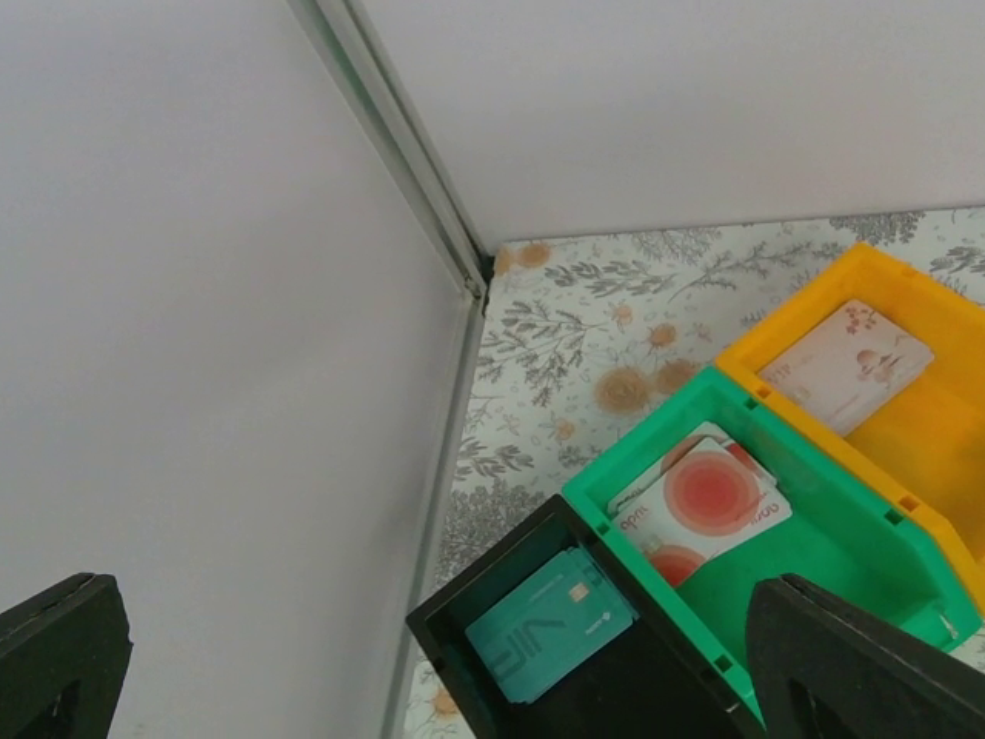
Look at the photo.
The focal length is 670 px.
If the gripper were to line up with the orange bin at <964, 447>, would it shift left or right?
Right

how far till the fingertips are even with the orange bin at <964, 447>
About 27.2 cm

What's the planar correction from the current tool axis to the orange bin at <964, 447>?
31.9 cm right, then 13.9 cm down

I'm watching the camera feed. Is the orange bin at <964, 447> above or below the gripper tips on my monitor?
Above

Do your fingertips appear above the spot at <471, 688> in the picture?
Yes

